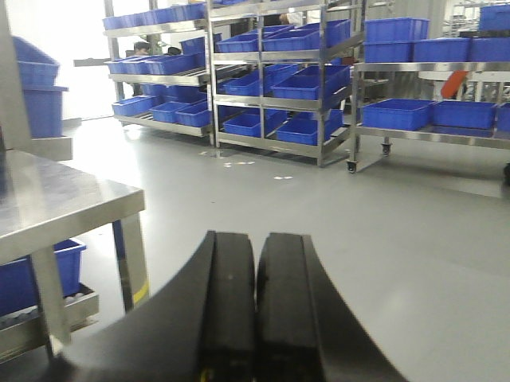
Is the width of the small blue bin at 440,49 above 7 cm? Yes.
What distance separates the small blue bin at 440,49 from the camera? About 254.2 cm.
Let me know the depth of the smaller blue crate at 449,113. About 288.9 cm.
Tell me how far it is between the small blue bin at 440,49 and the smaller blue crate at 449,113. About 54.8 cm.
